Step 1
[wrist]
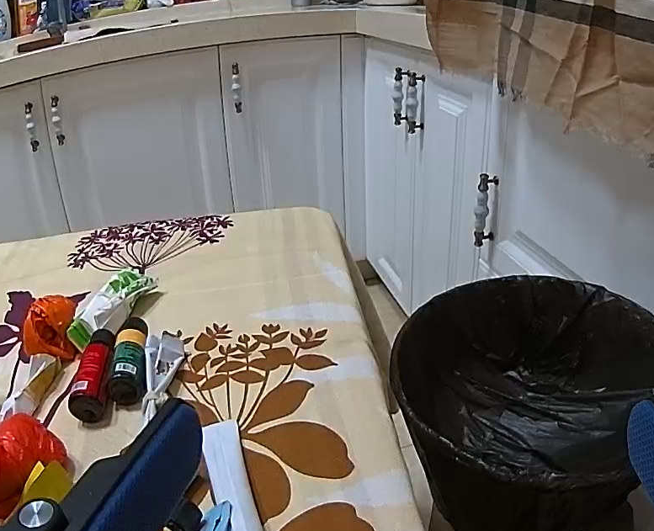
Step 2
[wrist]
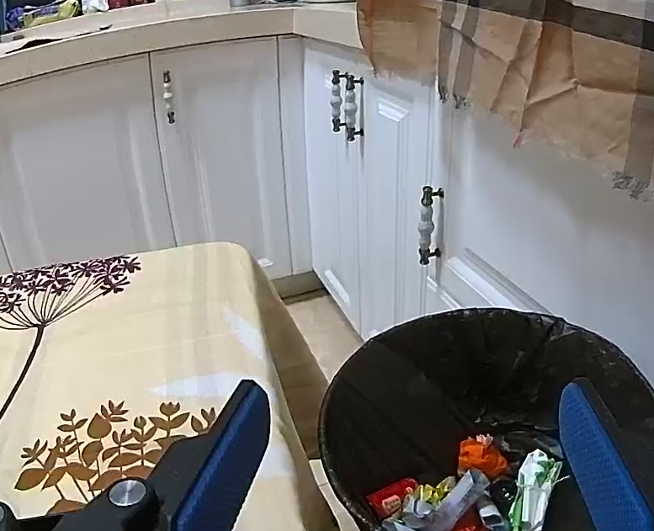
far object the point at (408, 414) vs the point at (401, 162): point at (401, 162)
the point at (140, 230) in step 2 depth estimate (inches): 47.6
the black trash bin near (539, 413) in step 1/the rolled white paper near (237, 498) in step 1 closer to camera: rolled white paper
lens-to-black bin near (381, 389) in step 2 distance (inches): 17.0
